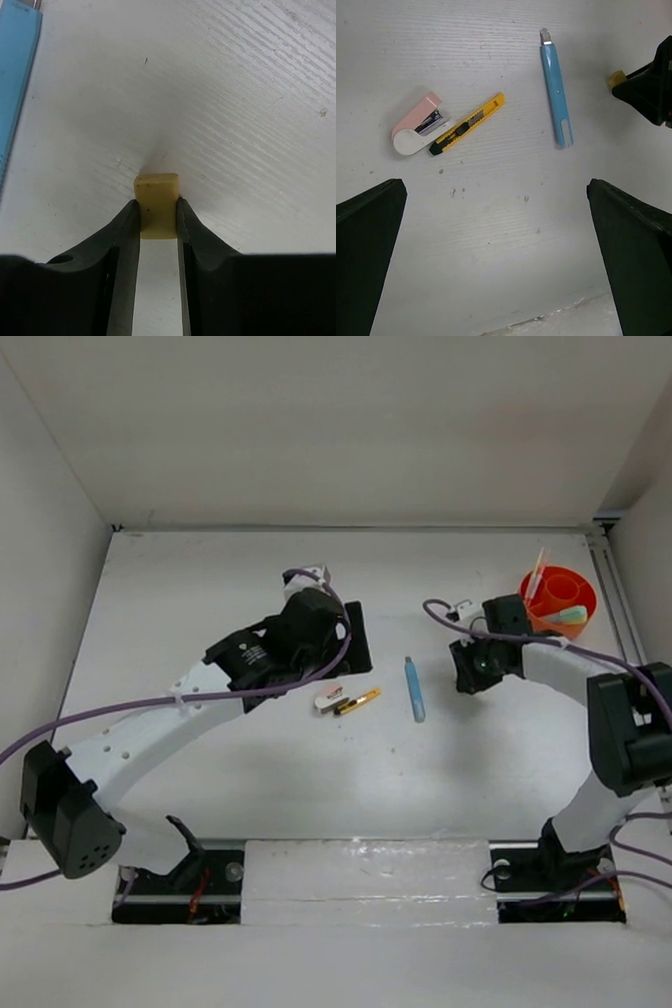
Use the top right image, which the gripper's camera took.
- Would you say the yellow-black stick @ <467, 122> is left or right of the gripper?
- The answer is left.
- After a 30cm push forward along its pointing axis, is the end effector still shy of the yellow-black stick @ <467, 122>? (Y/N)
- N
